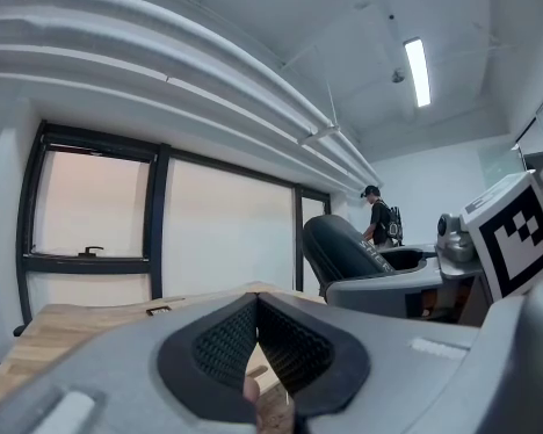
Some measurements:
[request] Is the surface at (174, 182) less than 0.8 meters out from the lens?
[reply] Nope
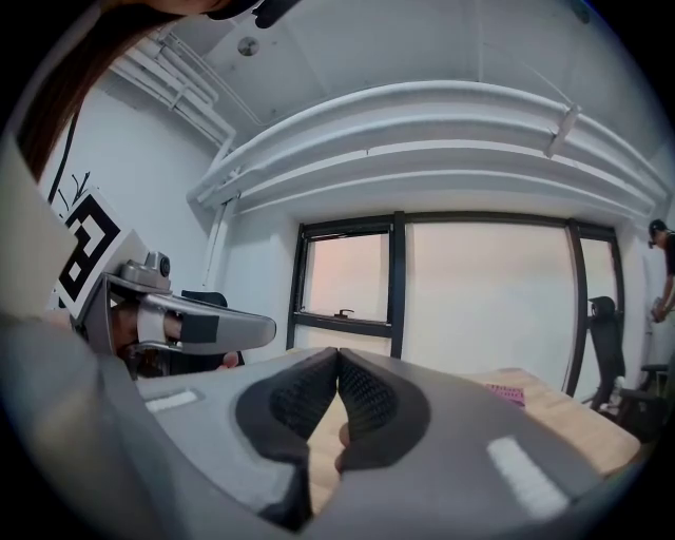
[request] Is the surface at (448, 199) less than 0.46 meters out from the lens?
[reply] Nope
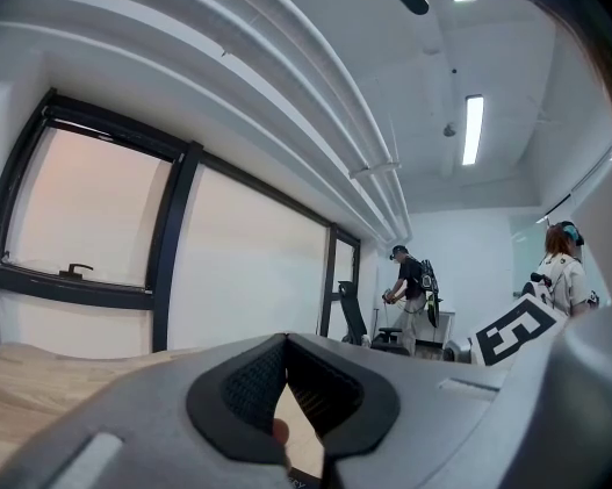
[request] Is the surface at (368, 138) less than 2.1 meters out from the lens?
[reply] Yep
